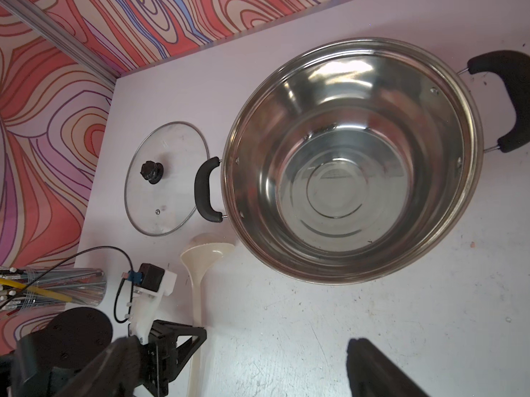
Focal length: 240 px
1. What is the distance between the camera and the cream-beige plastic ladle?
44.6 cm.
2. Can I get the width of the wide steel pot?
26.7 cm.
3. How far is the cream-beige plastic ladle seen at (206, 249) to the wide steel pot seen at (352, 159)?
28.4 cm.
4. how far away is the wide steel pot from the camera in this shot
36.6 cm.
